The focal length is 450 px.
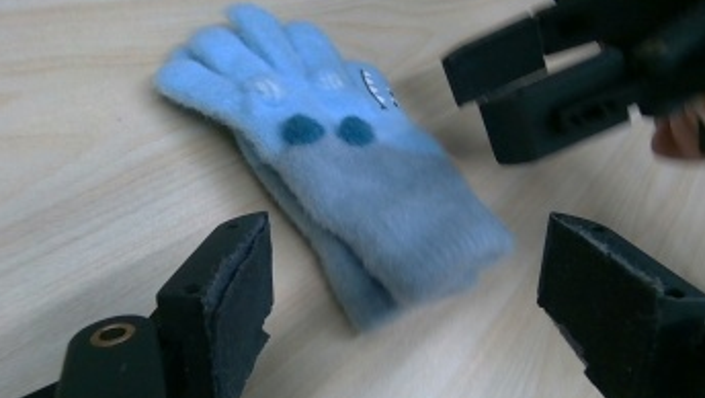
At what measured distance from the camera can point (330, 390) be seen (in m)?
0.127

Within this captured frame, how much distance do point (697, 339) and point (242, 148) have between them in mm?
129

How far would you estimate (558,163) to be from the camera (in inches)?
9.93

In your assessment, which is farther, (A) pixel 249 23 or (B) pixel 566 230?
(A) pixel 249 23

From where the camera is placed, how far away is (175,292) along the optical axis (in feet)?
0.219

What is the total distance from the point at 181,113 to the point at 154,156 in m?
0.021

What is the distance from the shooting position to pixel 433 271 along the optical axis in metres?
0.134

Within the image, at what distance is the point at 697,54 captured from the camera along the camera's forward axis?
0.369ft

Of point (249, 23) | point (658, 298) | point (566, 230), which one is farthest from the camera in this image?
point (249, 23)

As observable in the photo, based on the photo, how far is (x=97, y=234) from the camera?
122mm

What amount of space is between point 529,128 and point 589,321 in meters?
0.060

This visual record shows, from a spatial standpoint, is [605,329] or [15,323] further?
[15,323]

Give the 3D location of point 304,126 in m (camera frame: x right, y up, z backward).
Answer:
(-0.015, 0.023, -0.140)

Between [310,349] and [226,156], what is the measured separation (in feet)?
0.233

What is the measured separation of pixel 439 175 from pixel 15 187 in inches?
4.95

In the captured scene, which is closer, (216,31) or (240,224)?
(240,224)

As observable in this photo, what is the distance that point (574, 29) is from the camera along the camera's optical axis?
0.553 feet

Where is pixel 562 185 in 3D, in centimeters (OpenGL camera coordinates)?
(11.7, 0.7, -24.2)

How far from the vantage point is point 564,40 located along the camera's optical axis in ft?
0.562

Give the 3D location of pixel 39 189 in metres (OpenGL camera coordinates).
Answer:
(-0.085, 0.002, -0.122)

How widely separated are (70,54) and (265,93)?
0.217ft

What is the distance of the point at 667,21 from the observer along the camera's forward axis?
0.511 feet

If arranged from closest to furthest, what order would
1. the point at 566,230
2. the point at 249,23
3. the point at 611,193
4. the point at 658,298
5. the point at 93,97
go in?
the point at 658,298
the point at 566,230
the point at 93,97
the point at 249,23
the point at 611,193
